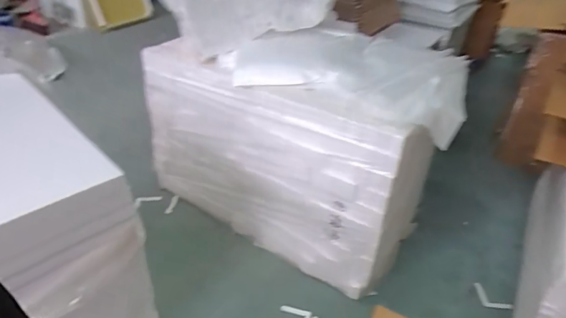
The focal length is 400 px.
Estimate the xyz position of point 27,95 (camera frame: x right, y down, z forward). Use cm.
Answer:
(-76.9, -19.1, 121.1)

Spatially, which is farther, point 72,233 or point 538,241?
point 538,241

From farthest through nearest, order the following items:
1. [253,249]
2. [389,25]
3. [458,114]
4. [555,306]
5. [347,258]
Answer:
[389,25] > [253,249] > [347,258] > [458,114] > [555,306]

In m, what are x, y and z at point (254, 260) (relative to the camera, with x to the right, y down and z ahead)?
(-0.126, 0.453, 1.797)

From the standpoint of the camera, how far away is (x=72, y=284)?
3.024 feet

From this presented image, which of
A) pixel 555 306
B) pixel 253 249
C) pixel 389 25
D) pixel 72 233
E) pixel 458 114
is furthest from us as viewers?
pixel 389 25

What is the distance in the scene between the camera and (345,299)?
163.1 centimetres

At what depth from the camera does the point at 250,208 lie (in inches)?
70.85

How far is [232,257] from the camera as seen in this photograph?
5.923 ft

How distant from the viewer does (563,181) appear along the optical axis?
157.8 centimetres

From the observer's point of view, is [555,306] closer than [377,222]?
Yes

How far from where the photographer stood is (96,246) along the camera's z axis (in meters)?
0.95

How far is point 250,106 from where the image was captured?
1496 mm

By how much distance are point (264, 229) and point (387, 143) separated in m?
0.77

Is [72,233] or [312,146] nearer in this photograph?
[72,233]

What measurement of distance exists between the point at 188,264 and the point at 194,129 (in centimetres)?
59.1

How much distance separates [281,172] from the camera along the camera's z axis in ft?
5.21

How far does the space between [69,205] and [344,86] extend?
35.91 inches

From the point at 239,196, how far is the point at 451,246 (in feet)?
3.26

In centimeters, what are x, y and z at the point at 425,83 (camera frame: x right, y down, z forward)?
(51.7, -27.5, 146.2)

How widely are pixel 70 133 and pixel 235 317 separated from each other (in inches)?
36.33

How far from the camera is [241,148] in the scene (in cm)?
165.1

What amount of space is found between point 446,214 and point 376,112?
3.549ft
